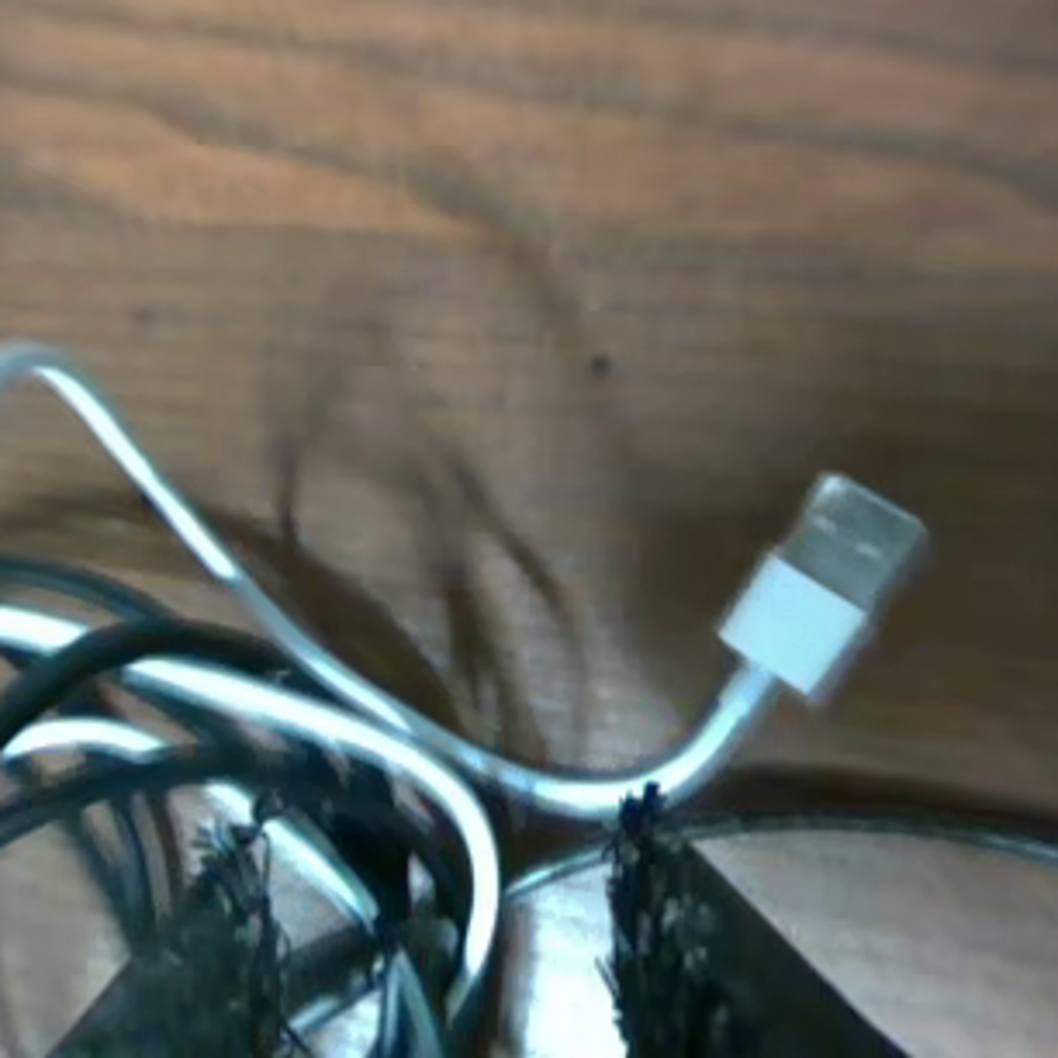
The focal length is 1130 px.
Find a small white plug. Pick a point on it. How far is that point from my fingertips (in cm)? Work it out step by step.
Where the fingertips would meet: at (406, 954), depth ≈ 9.5 cm
Small white plug: at (838, 568), depth ≈ 14.9 cm
Forward = object depth - fingertip depth = 14.9 - 9.5 = 5.4 cm
Right of the fingertips ≈ 5.7 cm
Down from the fingertips ≈ -3.1 cm
Total distance = √(forward² + right² + down²) = √(5.4² + 5.7² + (-3.1)²) = 8.4 cm
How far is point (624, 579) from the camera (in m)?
0.159
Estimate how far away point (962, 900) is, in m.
0.142
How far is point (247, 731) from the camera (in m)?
0.165
